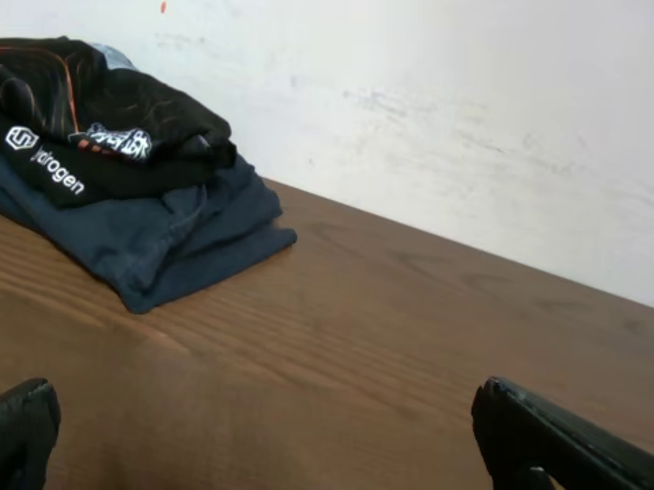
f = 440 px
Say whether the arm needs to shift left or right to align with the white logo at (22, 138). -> Left.
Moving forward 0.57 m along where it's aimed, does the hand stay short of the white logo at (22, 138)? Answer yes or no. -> No.
